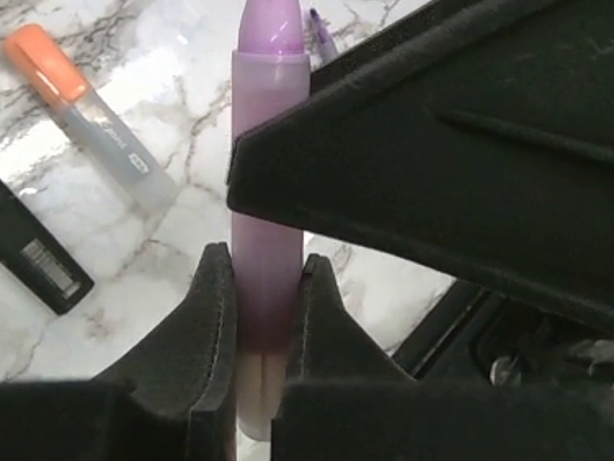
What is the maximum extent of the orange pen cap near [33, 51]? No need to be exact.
4 cm
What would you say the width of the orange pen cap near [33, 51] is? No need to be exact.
2 cm
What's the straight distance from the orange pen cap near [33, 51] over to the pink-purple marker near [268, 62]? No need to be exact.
25 cm
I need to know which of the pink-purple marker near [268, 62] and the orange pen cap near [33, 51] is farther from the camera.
the orange pen cap
